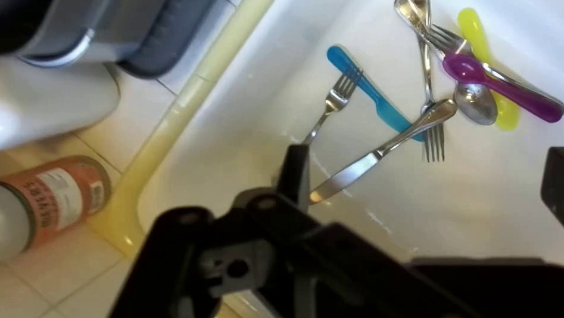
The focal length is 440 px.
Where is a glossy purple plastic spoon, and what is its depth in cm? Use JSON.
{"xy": [507, 88], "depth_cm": 52.8}
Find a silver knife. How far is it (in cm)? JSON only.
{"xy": [376, 157], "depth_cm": 58.4}
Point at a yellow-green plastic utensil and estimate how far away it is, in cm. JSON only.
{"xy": [474, 31], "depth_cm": 53.4}
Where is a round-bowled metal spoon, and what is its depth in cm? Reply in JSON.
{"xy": [476, 102], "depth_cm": 54.0}
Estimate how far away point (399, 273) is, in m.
0.08
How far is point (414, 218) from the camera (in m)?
0.59
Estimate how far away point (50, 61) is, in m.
0.32
